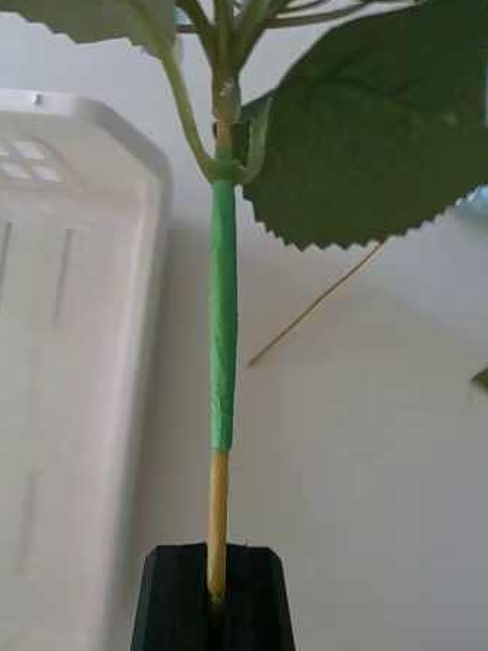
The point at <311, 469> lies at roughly 0.42m from the camera.
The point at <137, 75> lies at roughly 0.44m from the camera.
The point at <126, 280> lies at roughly 0.42m from the camera.
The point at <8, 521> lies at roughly 0.41m from the camera.
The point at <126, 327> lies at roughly 0.39m from the camera.
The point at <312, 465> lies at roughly 0.42m from the camera.
